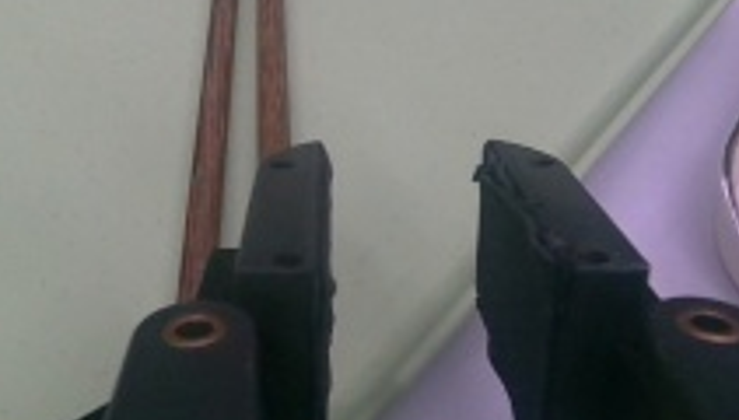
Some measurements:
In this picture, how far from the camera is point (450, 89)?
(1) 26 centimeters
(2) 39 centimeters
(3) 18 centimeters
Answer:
(3)
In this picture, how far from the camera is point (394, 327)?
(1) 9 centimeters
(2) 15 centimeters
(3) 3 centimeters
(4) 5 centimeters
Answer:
(2)
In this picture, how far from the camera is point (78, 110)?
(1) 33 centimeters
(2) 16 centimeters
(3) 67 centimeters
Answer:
(2)
